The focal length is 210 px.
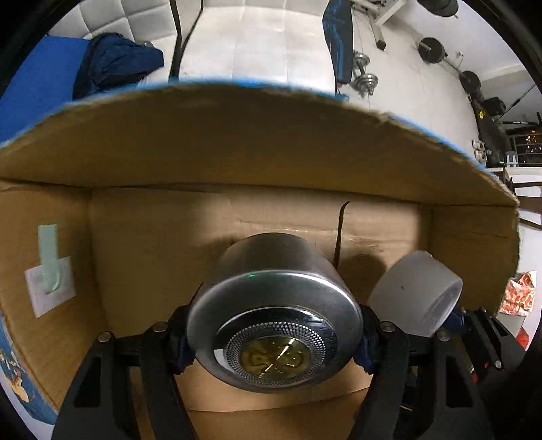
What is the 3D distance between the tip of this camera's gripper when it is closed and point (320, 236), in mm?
62

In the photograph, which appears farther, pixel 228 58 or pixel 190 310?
pixel 228 58

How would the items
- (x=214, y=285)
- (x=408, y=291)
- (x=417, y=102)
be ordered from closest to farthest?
(x=214, y=285)
(x=408, y=291)
(x=417, y=102)

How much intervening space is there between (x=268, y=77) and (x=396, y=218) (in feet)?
1.569

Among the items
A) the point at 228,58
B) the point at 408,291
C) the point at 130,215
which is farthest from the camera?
the point at 228,58

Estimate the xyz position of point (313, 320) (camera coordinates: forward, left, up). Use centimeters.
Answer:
(6.9, -1.5, -3.3)

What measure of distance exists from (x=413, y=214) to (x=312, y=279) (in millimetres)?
177

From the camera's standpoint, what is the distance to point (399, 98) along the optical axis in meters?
0.973

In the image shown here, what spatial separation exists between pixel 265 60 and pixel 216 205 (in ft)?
1.689

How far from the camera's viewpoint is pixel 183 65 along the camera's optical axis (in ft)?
1.241

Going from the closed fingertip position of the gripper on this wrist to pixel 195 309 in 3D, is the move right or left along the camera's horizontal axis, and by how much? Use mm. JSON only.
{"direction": "left", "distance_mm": 28}

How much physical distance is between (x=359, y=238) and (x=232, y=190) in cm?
11.5

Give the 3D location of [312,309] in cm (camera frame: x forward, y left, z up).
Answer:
(7.0, -1.4, -2.9)

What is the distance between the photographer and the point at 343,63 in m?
0.752

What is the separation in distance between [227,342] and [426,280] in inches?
4.48

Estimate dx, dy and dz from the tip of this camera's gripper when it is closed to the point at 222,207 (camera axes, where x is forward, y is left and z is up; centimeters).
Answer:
(1.9, 3.6, 5.1)

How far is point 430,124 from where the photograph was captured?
1.049 m

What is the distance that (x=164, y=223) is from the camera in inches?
5.59

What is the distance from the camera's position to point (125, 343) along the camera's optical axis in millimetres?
64

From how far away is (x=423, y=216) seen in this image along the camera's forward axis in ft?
0.602

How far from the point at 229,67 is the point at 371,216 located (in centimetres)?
51.1

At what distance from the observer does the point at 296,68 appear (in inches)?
17.31

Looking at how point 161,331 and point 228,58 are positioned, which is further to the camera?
point 228,58

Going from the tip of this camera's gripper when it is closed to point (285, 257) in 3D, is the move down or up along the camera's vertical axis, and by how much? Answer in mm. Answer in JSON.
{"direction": "up", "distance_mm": 24}

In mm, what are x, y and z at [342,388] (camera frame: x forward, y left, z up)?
(199, -91, -205)

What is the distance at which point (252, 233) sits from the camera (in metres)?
0.157

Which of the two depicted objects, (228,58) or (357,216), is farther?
(228,58)
